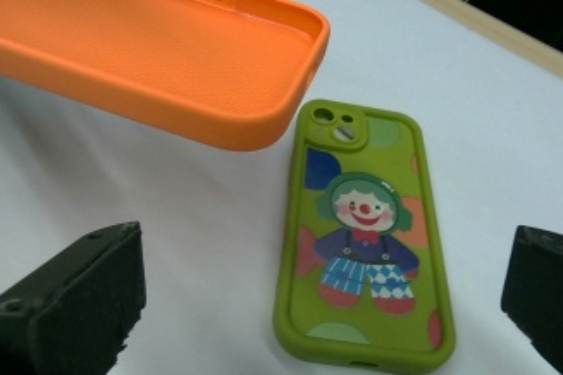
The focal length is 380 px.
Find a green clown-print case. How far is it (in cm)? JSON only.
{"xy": [362, 315], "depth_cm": 15.4}
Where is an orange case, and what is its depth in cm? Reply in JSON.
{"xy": [198, 66], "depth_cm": 12.2}
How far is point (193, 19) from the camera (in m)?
0.140
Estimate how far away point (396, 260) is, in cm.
17.1
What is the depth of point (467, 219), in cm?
20.4
